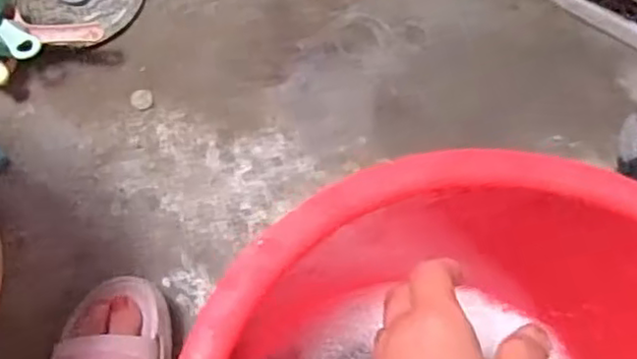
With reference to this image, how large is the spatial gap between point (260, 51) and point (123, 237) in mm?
254

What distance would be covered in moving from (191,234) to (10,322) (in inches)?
7.18

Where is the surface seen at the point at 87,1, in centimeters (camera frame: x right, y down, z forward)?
(-25.6, -19.8, 70.5)

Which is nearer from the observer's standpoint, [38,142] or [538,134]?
[38,142]

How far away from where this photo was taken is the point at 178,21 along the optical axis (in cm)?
72.4

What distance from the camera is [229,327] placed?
327 mm

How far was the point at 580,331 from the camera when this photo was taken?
1.675 feet

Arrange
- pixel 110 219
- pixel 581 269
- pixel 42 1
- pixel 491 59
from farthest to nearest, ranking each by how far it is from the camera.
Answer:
pixel 491 59 → pixel 42 1 → pixel 110 219 → pixel 581 269

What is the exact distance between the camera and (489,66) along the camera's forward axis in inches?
30.39

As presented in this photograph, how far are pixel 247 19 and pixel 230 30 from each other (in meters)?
0.024

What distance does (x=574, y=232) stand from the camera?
1.543 ft

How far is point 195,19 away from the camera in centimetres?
73.0

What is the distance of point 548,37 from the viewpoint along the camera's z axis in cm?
78.8

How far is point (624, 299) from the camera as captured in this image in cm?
46.2

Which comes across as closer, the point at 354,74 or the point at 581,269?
the point at 581,269

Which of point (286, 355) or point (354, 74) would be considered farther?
point (354, 74)

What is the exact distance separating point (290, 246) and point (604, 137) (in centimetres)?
52.2

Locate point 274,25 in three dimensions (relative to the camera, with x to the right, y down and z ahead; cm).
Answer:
(-5.1, -17.2, 74.4)

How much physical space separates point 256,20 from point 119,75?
166 mm

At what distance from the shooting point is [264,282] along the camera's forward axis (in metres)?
0.337

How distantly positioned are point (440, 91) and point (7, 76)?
0.455 metres

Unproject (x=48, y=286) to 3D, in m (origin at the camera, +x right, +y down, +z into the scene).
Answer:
(-0.249, 0.100, 0.590)

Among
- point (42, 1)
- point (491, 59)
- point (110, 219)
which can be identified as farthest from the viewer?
point (491, 59)
